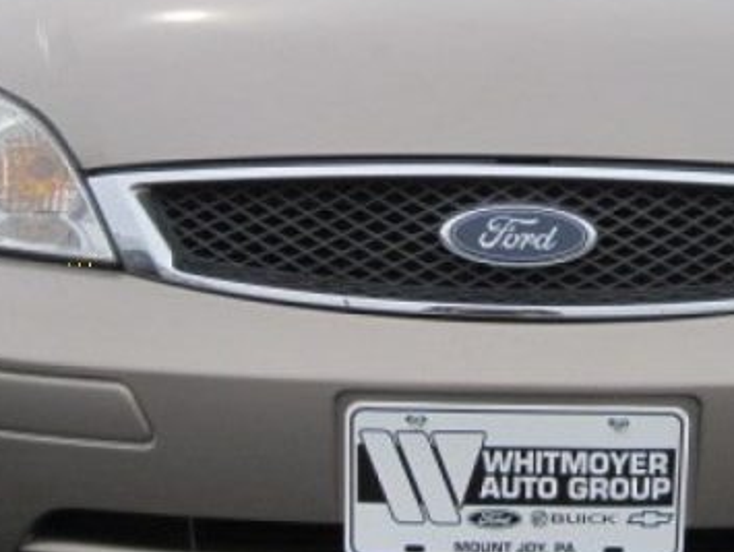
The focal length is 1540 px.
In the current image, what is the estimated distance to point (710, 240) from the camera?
1.61 meters

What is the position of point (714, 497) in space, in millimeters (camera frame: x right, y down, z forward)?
(349, 222, 1545)

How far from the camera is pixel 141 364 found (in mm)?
1573

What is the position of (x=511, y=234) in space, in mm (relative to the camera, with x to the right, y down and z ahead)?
(152, -43, 1607)

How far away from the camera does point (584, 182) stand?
5.34 feet

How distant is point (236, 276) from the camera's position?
163 centimetres

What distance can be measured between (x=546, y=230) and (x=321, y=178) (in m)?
0.24

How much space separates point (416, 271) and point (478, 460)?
0.67 ft

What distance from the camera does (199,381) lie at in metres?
1.56

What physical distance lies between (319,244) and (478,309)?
0.18 meters

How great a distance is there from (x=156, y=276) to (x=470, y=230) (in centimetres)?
33

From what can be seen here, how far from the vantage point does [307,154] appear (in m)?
1.65

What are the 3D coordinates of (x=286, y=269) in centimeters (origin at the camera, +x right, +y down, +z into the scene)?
(-8, -1, 162)

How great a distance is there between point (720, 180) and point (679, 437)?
28cm

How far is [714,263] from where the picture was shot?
1.61 metres

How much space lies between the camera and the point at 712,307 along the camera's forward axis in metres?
1.58

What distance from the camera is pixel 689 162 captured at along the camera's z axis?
1.62 meters

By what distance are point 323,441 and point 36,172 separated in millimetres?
461
